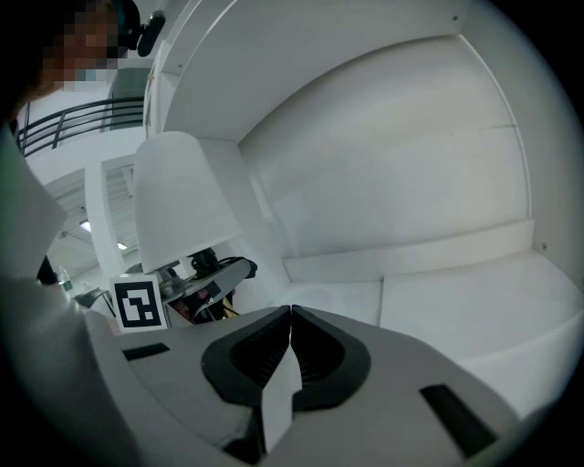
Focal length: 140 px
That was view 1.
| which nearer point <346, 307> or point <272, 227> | point <346, 307> |
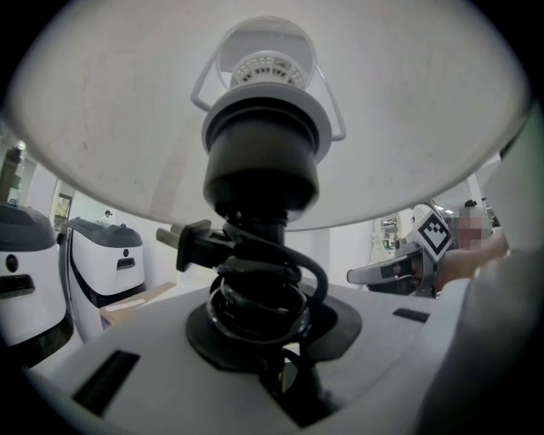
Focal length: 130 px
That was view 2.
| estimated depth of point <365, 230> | 1.205 metres |
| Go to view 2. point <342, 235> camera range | 1.144 metres |
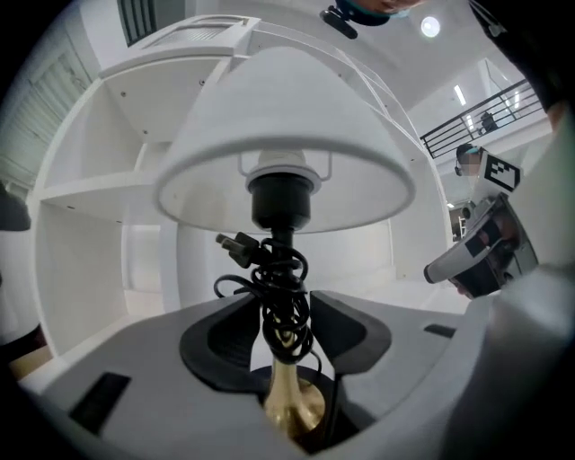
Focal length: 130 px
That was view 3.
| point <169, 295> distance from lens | 0.260 metres |
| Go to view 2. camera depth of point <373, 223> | 1.244 metres |
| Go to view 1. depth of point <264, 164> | 0.391 metres |
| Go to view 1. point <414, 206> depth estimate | 0.218 metres |
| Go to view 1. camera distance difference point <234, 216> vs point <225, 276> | 0.160 metres |
